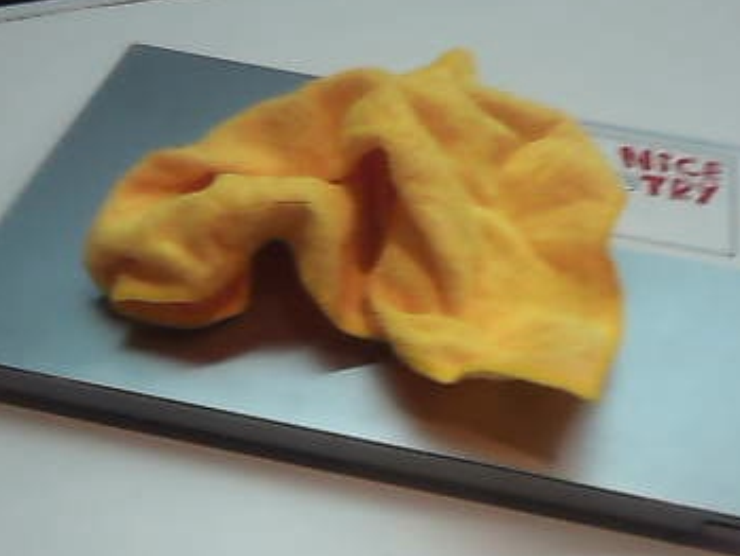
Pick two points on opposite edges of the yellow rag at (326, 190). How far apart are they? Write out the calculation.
Real span: about 18.0 cm
Endpoints: (150, 154), (608, 248)
Span in the image = sqrt((608 - 150)^2 + (248 - 154)^2) = 468 px
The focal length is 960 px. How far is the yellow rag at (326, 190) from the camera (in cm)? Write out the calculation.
Depth = focal length * real span / span in the image = 960 * 18.0 / 468 = 36.9 cm
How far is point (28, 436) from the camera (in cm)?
36.3
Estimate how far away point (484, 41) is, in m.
0.56
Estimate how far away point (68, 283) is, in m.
0.39
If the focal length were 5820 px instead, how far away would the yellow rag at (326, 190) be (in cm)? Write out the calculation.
Depth = focal length * real span / span in the image = 5820 * 18.0 / 468 = 223.8 cm
